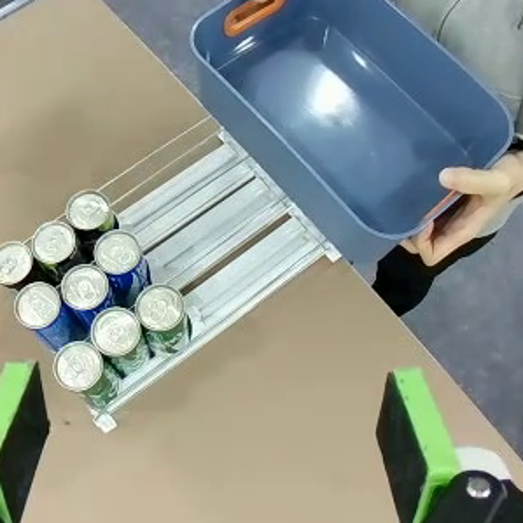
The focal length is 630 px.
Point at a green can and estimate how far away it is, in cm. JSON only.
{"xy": [161, 312], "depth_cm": 64.6}
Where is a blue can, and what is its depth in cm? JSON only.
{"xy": [119, 256], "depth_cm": 67.3}
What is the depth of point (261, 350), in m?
0.762
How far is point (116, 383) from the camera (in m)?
0.710
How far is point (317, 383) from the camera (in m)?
0.740
